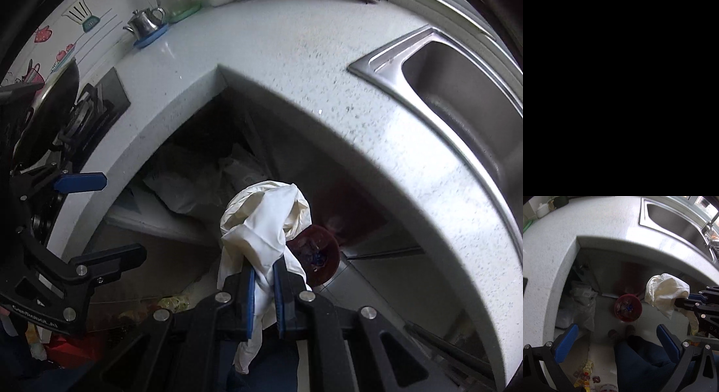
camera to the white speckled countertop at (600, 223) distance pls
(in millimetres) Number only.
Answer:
181
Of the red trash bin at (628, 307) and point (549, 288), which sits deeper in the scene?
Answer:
red trash bin at (628, 307)
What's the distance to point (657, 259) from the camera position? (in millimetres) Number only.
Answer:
221
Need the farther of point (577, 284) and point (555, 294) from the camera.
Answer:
point (577, 284)
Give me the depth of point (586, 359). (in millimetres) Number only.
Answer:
724
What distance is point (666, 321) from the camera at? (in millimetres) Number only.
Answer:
920
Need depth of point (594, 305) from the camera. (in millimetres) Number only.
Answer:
738
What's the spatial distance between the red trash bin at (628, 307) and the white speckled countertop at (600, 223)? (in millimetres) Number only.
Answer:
696
